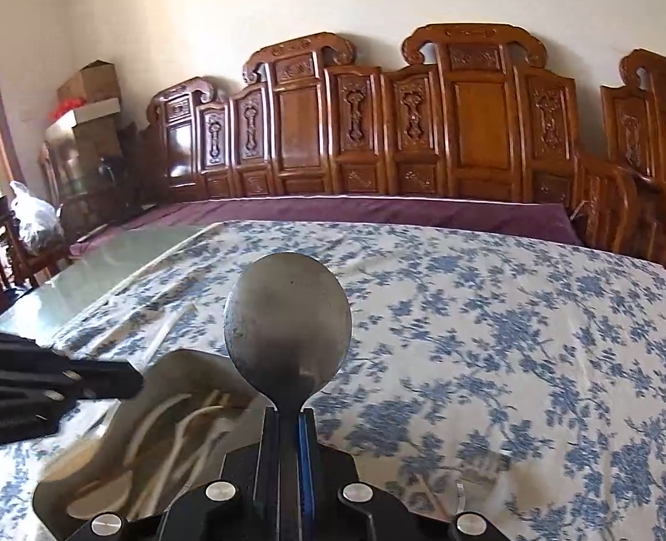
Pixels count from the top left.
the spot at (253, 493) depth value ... 73 mm
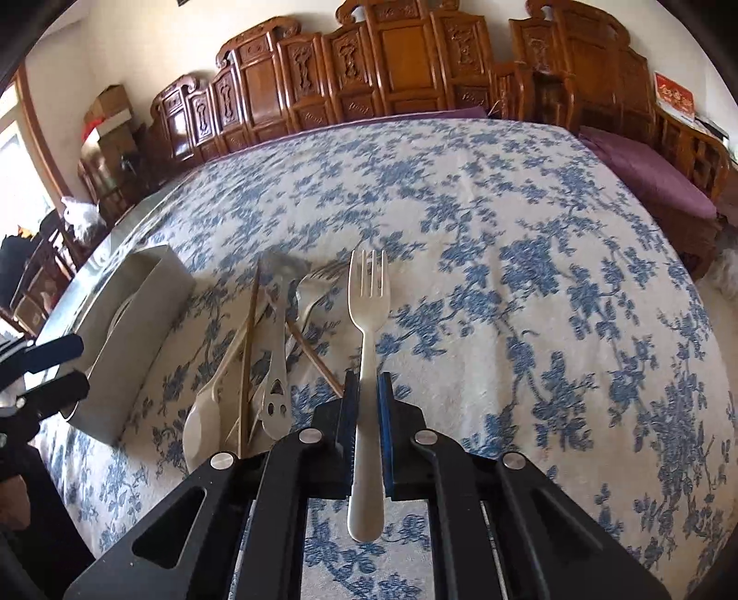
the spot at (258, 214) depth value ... 334 mm
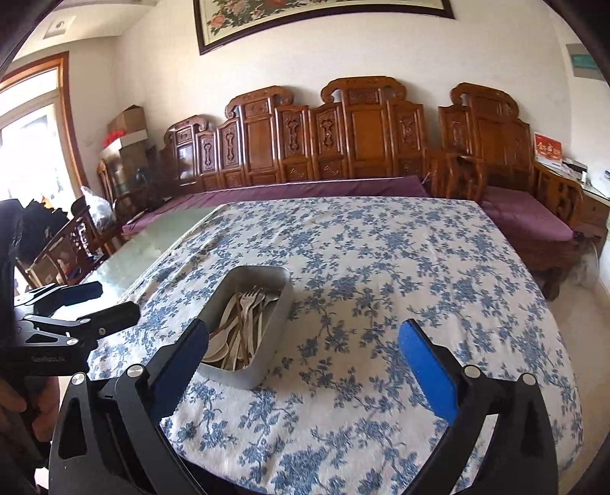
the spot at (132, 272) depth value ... 596 mm
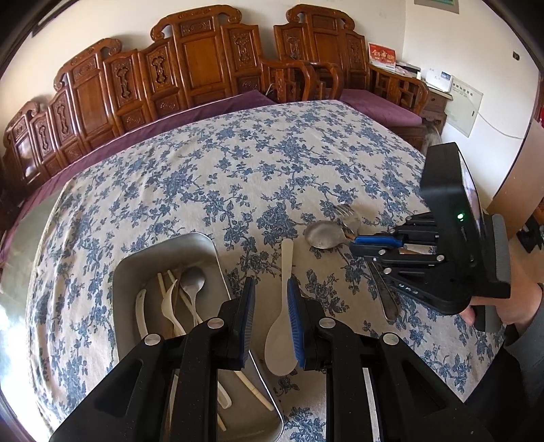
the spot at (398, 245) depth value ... 193 mm
